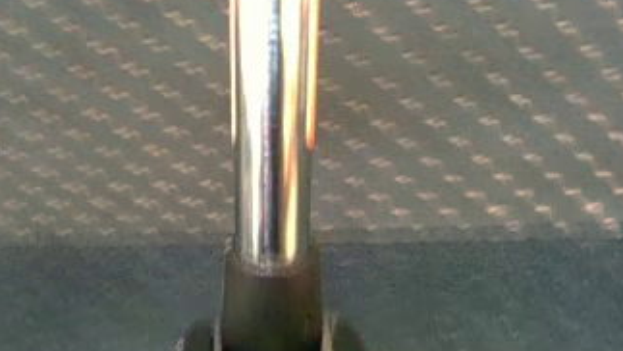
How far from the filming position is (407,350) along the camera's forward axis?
0.892 ft

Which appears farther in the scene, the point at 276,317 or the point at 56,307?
the point at 56,307

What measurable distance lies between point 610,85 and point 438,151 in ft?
0.241

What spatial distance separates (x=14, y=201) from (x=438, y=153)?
0.695 feet

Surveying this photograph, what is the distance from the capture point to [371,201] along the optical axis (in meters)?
0.297

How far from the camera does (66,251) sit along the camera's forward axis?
1.069 ft

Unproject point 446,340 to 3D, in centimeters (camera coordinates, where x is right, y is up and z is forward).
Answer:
(5.6, -6.9, 27.4)

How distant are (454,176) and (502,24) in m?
0.073

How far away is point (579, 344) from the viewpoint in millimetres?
270

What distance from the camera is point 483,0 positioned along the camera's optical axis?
0.244 m

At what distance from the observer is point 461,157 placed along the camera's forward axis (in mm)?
285

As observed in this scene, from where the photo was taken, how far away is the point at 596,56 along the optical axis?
0.844 feet

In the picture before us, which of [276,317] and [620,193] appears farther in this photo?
[620,193]

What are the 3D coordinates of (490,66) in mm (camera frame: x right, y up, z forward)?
(73, 45, 261)

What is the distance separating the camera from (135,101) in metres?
0.281

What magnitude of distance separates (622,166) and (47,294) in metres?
0.278

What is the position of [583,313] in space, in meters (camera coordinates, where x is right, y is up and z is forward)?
(0.114, -0.058, 0.277)

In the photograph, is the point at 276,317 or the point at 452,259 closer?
the point at 276,317

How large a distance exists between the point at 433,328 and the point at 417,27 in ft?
0.415

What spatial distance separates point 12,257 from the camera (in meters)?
0.326

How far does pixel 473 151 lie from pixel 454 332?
3.08 inches
